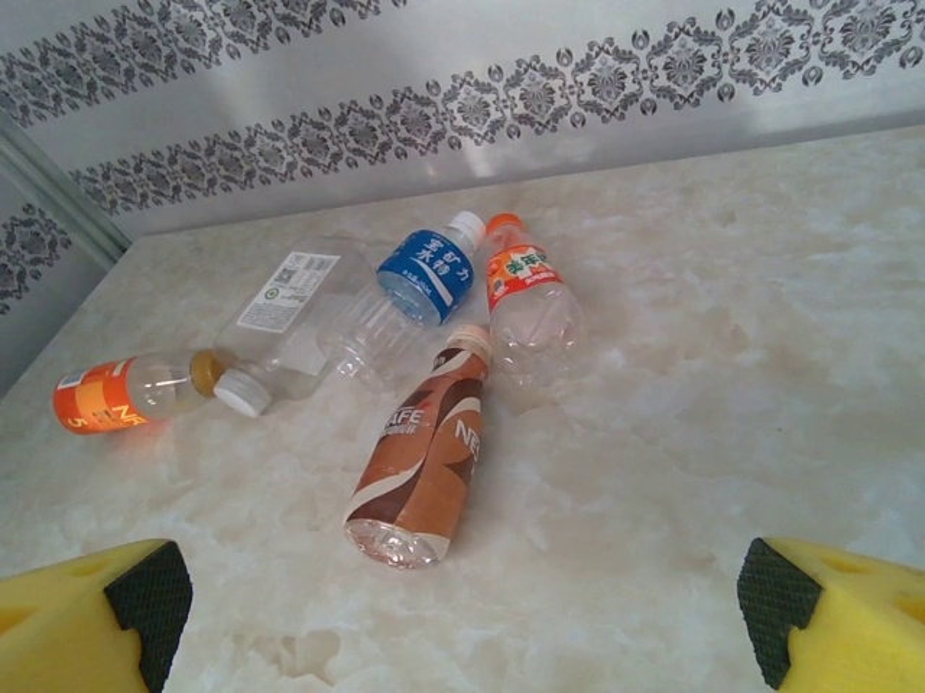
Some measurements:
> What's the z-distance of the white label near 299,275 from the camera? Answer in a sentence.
The depth is 0.474 meters.
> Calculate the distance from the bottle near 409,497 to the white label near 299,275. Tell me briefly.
0.253 meters or so.
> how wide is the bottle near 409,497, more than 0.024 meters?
yes
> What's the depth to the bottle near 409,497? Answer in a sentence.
Its depth is about 0.292 meters.
